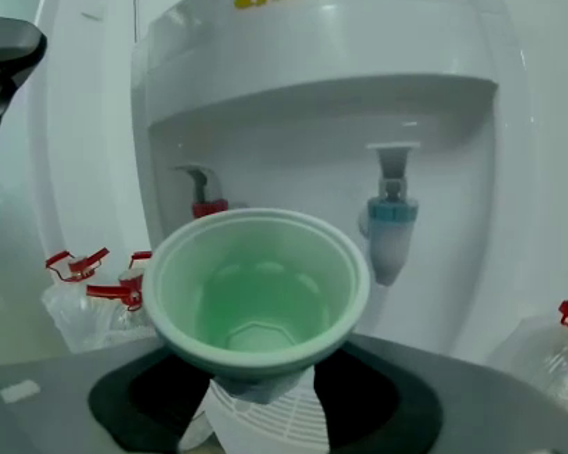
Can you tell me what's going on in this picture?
A gripper holds a pale green cup in front of a white water dispenser with one red and one blue tap, with clear plastic containers with red tops nearby.
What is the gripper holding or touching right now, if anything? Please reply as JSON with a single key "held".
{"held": "pale green cup"}
Please report the distance between the lens and the green cup at (259, 296). I need it in centimeters.
9.7 cm.
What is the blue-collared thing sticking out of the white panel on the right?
It is a tap on a water dispenser.
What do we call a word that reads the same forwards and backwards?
It is called a palindrome.
